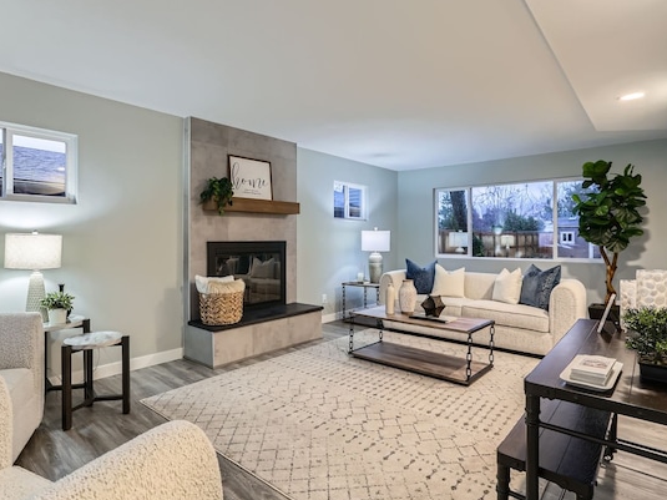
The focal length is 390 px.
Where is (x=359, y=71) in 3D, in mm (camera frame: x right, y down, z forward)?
(196, -1365, 2967)

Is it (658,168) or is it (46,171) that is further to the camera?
(658,168)

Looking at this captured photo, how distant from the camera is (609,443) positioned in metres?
1.40

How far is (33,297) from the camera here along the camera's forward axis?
2.81m

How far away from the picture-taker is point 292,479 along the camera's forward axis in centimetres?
205

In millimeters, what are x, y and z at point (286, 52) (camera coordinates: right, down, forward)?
(-330, -1360, 2649)

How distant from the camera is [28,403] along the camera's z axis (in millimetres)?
2250

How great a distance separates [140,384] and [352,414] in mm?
1886

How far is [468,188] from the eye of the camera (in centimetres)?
651

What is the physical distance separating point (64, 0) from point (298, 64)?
1445mm

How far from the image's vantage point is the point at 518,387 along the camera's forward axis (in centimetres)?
339

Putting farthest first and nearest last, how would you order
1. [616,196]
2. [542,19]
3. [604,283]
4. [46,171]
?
1. [604,283]
2. [616,196]
3. [46,171]
4. [542,19]

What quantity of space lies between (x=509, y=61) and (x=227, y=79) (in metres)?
2.12

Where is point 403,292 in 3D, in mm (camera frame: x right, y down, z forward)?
(724, 442, 4111)

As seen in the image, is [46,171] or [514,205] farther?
[514,205]

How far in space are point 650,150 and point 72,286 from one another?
6.56 meters

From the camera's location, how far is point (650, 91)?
3232mm

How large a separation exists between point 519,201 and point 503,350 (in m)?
2.60

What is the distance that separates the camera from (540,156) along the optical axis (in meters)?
5.78

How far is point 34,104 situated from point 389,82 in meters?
2.89

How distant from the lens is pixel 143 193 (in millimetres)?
3723

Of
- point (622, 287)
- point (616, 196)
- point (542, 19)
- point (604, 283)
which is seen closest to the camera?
point (542, 19)

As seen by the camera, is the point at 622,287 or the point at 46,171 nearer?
the point at 622,287
